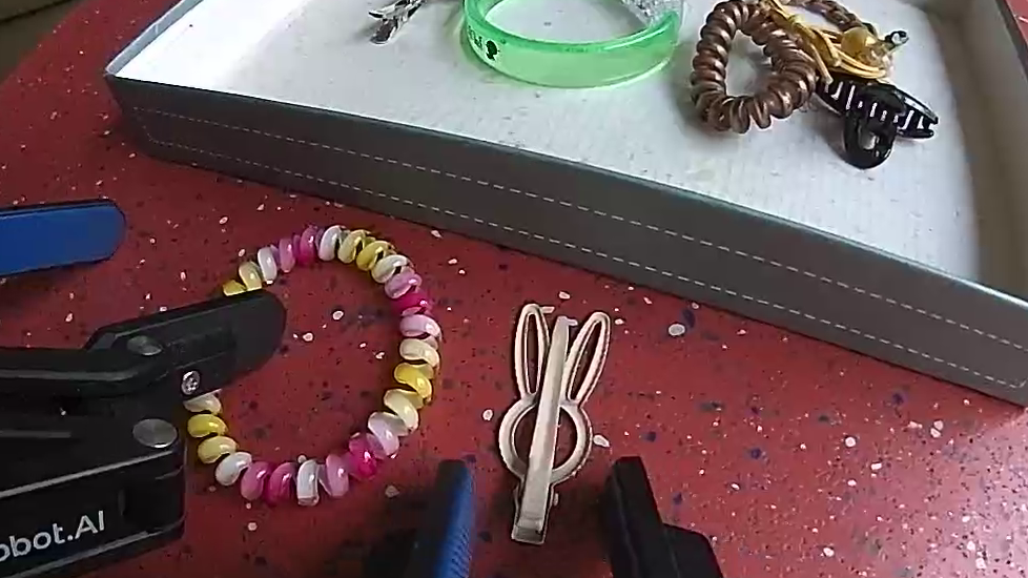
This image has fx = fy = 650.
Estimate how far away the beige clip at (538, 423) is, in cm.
13.7
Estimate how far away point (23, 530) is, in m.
0.065
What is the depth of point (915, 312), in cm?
12.4
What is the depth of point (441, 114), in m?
0.188
